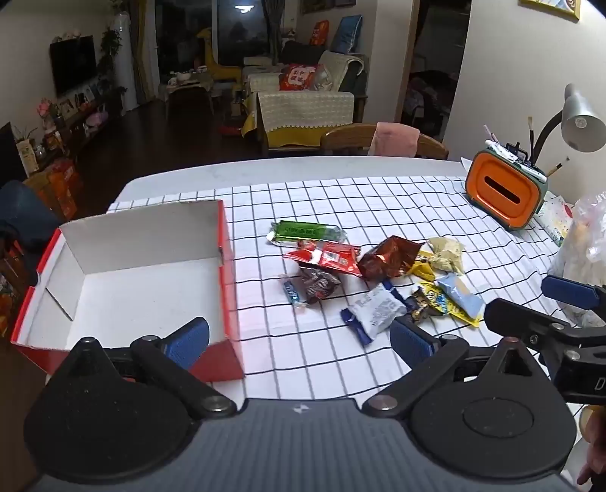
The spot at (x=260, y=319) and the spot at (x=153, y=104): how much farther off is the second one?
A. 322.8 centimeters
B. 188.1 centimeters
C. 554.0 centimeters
A.
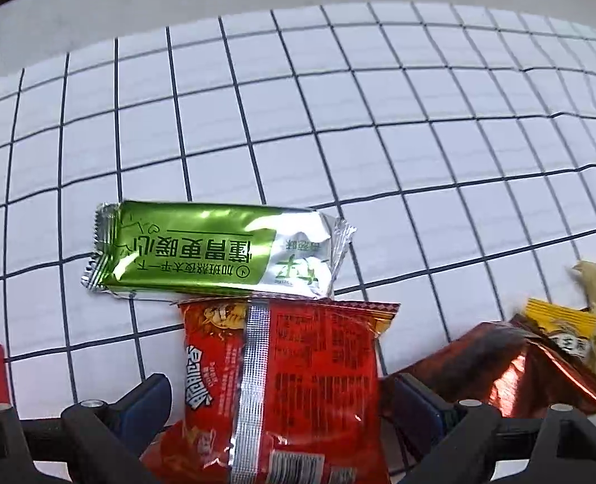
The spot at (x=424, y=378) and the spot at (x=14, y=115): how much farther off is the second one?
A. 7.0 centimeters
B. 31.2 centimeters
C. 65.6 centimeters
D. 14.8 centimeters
A.
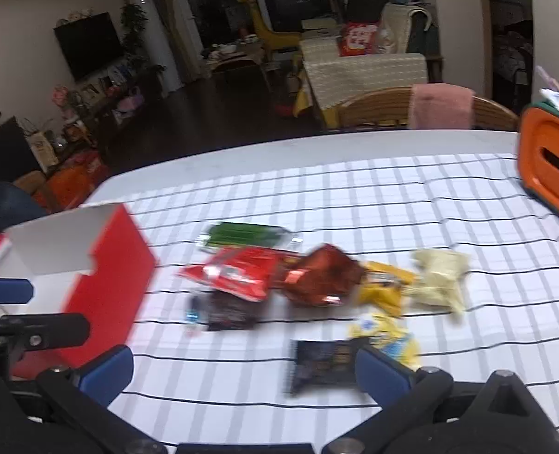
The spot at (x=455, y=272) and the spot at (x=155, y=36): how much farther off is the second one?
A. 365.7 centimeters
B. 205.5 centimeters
A.
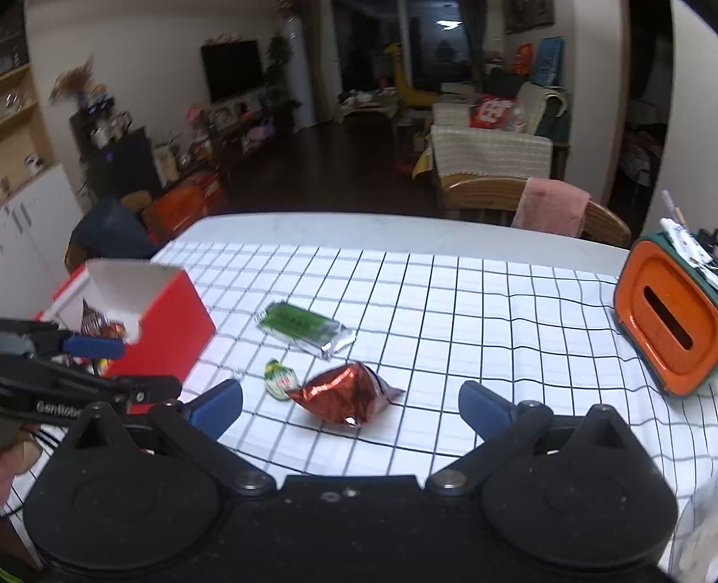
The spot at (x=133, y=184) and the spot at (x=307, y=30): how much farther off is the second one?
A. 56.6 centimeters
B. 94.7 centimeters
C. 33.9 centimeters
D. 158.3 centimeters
D.
